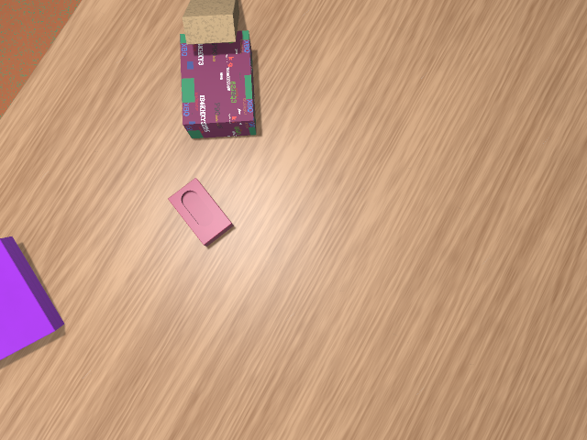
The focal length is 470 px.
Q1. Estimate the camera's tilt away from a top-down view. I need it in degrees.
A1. 8°

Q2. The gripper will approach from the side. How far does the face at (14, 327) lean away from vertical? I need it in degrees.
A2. 77°

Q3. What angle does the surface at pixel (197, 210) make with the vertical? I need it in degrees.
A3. 89°

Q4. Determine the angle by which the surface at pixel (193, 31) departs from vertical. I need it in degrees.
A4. 44°

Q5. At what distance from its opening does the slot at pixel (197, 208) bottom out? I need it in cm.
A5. 0.6 cm

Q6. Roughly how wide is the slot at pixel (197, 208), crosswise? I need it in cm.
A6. 1.9 cm

